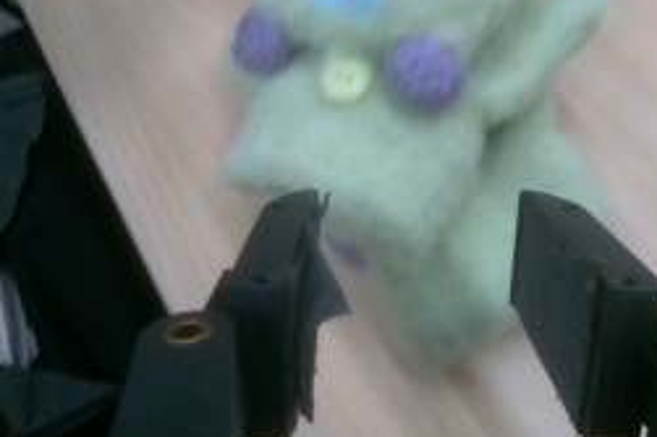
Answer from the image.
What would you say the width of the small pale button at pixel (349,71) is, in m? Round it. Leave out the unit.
0.01
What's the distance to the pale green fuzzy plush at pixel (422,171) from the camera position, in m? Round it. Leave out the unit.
0.12
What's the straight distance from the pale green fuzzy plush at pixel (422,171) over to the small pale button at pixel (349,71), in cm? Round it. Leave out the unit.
3
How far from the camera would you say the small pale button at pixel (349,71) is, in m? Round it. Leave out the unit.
0.13
